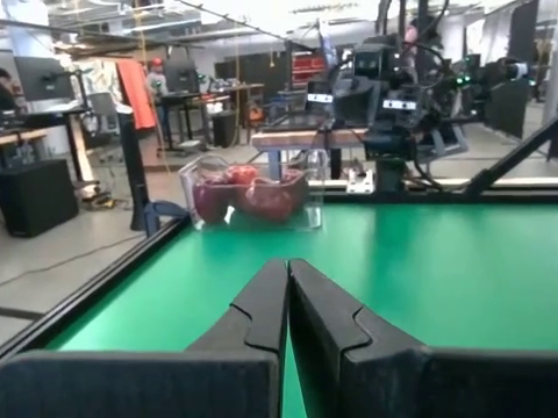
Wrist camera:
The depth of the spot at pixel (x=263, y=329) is 6.5cm.
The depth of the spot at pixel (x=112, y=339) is 38.4cm.
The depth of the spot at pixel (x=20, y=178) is 312.7cm.
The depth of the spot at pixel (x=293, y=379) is 32.2cm.
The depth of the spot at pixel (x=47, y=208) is 340.4cm.
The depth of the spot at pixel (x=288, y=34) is 489.2cm.
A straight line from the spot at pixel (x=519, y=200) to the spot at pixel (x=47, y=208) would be 377.2cm long.
